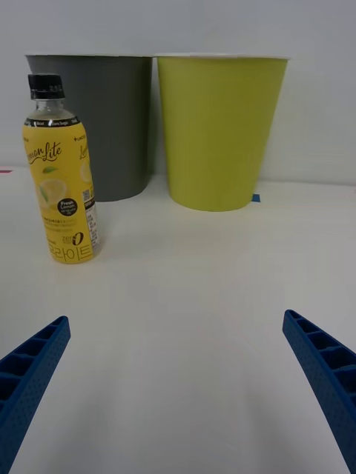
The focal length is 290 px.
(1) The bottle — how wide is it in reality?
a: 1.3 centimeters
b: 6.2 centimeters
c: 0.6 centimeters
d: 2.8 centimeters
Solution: b
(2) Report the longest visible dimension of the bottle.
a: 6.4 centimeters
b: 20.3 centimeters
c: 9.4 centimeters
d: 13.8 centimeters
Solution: b
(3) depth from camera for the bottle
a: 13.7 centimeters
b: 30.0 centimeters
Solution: b
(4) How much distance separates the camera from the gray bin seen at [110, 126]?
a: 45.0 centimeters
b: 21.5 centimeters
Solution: a
